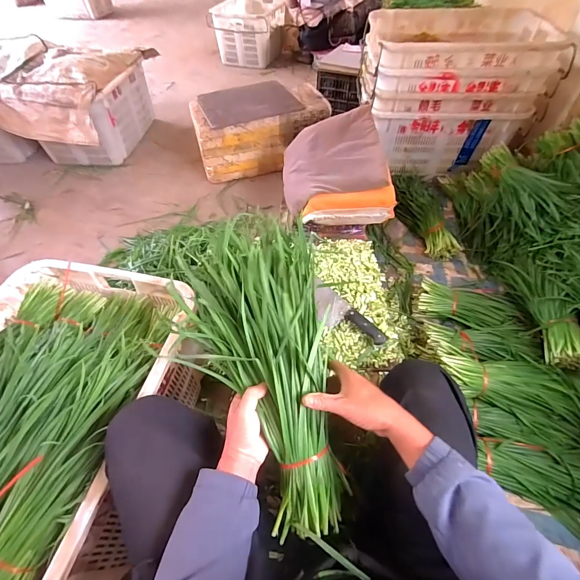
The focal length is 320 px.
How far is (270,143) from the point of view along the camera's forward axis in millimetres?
1561

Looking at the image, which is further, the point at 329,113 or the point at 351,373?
the point at 329,113

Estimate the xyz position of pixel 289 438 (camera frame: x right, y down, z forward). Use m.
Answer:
(-0.001, 0.224, 0.485)

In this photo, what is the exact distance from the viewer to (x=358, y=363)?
0.730m

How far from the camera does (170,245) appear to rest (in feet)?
3.828

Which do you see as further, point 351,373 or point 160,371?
point 160,371

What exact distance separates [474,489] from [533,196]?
110.1cm

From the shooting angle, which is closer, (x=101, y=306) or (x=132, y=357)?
(x=132, y=357)

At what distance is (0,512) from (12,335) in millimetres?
356

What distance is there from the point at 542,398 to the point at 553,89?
108.8 cm

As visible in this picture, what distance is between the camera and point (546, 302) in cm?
98.0

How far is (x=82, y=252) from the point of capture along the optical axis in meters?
1.359

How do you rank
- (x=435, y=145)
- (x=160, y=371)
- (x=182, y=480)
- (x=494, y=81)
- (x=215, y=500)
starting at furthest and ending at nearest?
(x=435, y=145)
(x=494, y=81)
(x=160, y=371)
(x=182, y=480)
(x=215, y=500)

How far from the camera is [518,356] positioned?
967 millimetres

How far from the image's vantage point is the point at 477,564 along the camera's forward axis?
34.7 centimetres

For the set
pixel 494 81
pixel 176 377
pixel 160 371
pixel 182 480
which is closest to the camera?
pixel 182 480

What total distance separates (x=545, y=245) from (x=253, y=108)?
129.2cm

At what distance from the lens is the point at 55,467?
0.521 metres

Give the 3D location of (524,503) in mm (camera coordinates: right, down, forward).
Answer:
(598, 544, 823)

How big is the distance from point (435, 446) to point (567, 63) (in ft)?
4.536

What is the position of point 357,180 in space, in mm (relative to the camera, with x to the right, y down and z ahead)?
(223, -358, 1059)

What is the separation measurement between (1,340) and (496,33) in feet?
6.493

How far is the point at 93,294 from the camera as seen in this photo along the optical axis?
0.847 metres
